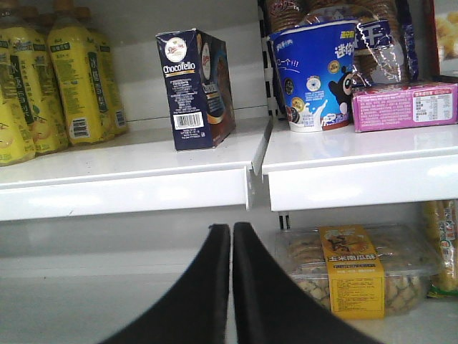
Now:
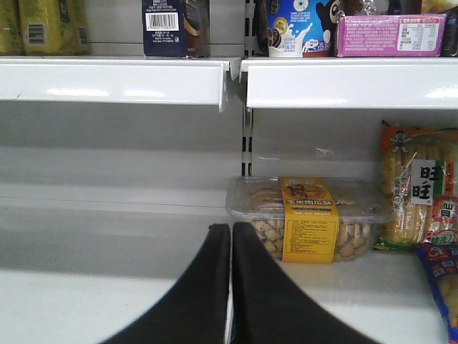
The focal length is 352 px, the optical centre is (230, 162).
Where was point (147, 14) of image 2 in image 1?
[174, 116]
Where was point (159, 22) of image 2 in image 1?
[185, 122]
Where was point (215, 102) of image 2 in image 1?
[242, 202]
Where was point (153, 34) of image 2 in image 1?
[181, 131]
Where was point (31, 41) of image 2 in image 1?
[76, 134]
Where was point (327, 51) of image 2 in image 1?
[346, 121]
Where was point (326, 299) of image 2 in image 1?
out of view
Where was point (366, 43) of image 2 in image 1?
[382, 118]
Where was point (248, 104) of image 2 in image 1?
[272, 208]
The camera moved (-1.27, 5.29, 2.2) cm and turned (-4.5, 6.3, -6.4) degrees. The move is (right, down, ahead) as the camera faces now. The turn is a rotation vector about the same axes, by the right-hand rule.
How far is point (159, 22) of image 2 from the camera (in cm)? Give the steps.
Same point in image 1: (185, 122)
Lens distortion: small
Corrected for the turn = (185, 122) rotated by (4.5, -6.3, 6.4) degrees = (151, 85)
Shift in y = 85 - 22 = 63 px
Pixels from centre = 85 - 162 = -77 px
Depth = (focal length * move down - pixels from centre * move ahead) / shift = (352 * 5.29 - (-77) * 2.2) / 63 = (1862.08 - (-169.4)) / 63 = 2031.48 / 63 = 32.2 cm
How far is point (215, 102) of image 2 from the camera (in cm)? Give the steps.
Same point in image 1: (242, 202)
Lens distortion: small
Corrected for the turn = (242, 202) rotated by (4.5, -6.3, 6.4) degrees = (200, 173)
Shift in y = 173 - 102 = 71 px
Pixels from centre = 173 - 162 = 11 px
Depth = (focal length * move down - pixels from centre * move ahead) / shift = (352 * 5.29 - 11 * 2.2) / 71 = (1862.08 - 24.2) / 71 = 1837.88 / 71 = 25.9 cm
